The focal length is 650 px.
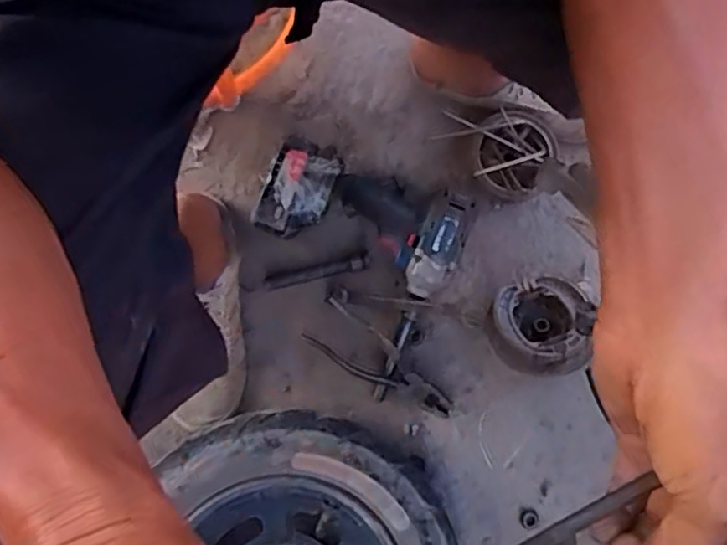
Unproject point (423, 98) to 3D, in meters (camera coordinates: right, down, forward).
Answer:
(0.076, -0.221, 0.795)

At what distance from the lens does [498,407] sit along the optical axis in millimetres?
800

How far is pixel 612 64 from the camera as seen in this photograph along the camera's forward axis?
278 mm

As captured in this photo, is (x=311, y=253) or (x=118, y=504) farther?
(x=311, y=253)

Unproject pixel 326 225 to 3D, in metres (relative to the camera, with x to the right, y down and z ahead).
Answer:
(-0.045, -0.061, 0.801)

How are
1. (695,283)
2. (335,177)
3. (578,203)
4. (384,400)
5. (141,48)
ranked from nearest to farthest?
(695,283) < (141,48) < (578,203) < (335,177) < (384,400)

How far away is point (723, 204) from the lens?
25.2 cm

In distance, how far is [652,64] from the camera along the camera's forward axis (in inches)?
10.53

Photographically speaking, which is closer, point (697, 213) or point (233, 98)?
point (697, 213)

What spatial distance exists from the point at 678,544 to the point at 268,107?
2.213 feet

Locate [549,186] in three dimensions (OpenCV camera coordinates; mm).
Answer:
(153, -72, 523)

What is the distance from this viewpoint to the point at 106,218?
38.3 centimetres

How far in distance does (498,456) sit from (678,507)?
54.6cm

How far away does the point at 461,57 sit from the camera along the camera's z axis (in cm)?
75.0

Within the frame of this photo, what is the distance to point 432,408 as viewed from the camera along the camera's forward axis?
782mm

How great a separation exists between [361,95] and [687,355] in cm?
63.6

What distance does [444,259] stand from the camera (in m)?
0.743

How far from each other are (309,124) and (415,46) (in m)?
0.165

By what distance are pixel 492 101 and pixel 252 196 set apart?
0.317 m

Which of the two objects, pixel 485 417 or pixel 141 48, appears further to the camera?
pixel 485 417

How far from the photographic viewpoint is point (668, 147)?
0.267 m

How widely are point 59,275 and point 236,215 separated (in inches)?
20.41

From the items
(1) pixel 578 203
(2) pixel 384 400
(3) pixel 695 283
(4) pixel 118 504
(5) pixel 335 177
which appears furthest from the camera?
(2) pixel 384 400
